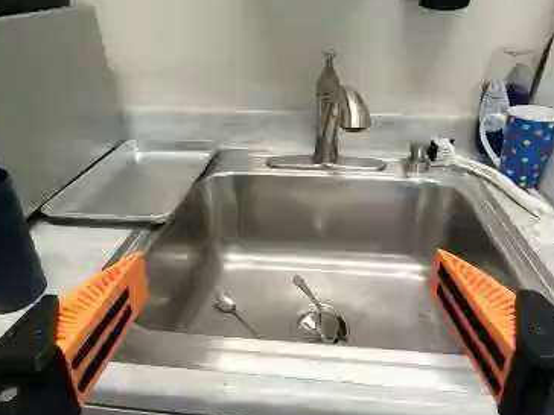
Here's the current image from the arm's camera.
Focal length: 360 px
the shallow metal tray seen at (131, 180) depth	29.2 in
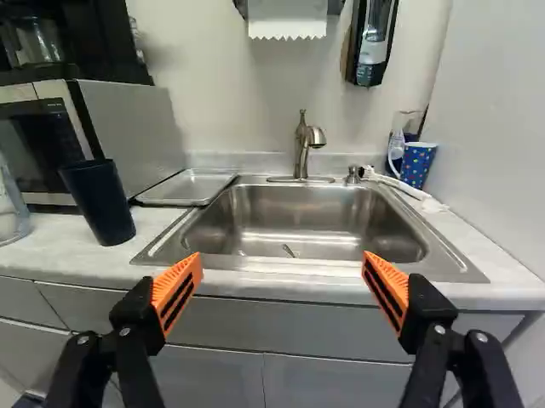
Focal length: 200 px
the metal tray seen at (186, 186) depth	28.6 in
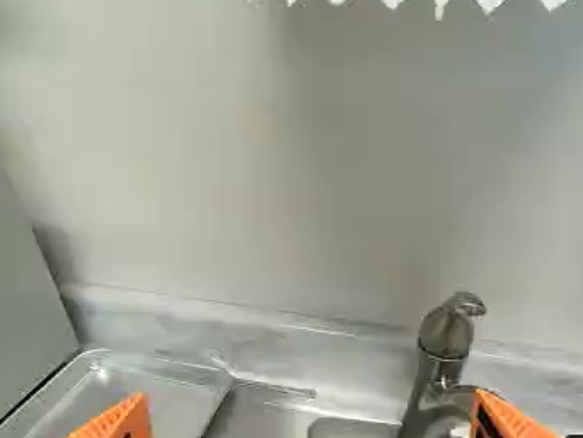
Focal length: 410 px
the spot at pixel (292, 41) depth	16.2 in
